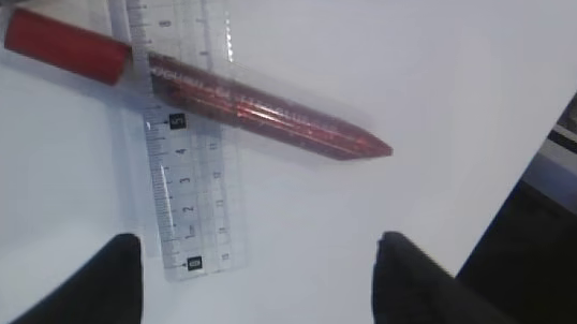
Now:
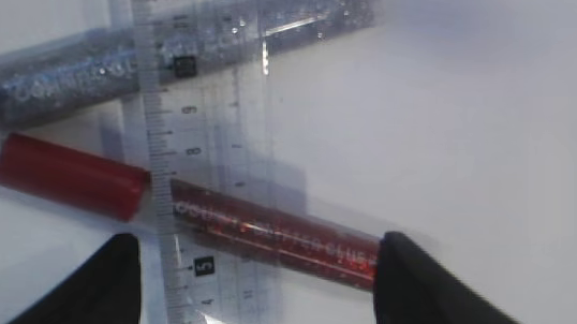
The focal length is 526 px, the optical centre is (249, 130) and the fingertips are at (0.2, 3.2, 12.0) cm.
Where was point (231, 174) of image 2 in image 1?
[196, 44]
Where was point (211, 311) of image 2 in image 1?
[184, 159]
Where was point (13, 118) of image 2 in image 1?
out of view
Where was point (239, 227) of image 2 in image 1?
[205, 90]
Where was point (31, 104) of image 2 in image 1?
out of view
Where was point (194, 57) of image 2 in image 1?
out of view
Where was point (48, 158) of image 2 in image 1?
[49, 27]
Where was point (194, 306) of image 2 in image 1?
[170, 154]
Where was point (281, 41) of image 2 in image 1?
out of view
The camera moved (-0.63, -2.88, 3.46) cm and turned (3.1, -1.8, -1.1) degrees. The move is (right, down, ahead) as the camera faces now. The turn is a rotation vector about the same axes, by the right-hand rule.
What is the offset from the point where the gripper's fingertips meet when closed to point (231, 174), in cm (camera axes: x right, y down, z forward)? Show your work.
In image 1: (196, 44)
Lens distortion: small
Corrected for the turn = (196, 44) rotated by (-3.1, 1.8, 1.1) degrees = (214, 72)
Shift in y = 72 − 174 = -102 px
Pixels from centre = 72 − 130 = -58 px
Depth = (focal length × move down − pixels from centre × move ahead) / shift = (526 × (-2.88) − (-58) × 3.46) / (-102) = (-1514.88 − (-200.68)) / (-102) = -1314.2 / (-102) = 12.9 cm
Right of the camera = (x − centre x) × depth / focal length = (231 − 249) × 12.9 / 526 = -0.4 cm
Down from the camera = (y − centre y) × depth / focal length = (174 − 130) × 12.9 / 526 = 1.1 cm
From the fingertips = (right, down, depth) − fingertips = (-0.4, 1.1, 12.9) − (0.2, 3.2, 12.0) = (-0.6, -2.1, 0.9) cm
If I closed now, would that point be between the fingertips? maybe
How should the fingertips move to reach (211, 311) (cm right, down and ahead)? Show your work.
In image 1: (184, 159)
Lens distortion: small
Corrected for the turn = (184, 159) rotated by (-3.1, 1.8, 1.1) degrees = (200, 186)
Shift in y = 186 − 311 = -125 px
Pixels from centre = 186 − 130 = 56 px
Depth = (focal length × move down − pixels from centre × move ahead) / shift = (526 × (-2.88) − 56 × 3.46) / (-125) = (-1514.88 − 193.76) / (-125) = -1708.64 / (-125) = 13.7 cm
Right of the camera = (x − centre x) × depth / focal length = (211 − 249) × 13.7 / 526 = -1.0 cm
Down from the camera = (y − centre y) × depth / focal length = (311 − 130) × 13.7 / 526 = 4.7 cm
From the fingertips = (right, down, depth) − fingertips = (-1.0, 4.7, 13.7) − (0.2, 3.2, 12.0) = (-1.2, 1.5, 1.7) cm
If I closed now, would that point be between the fingertips? no
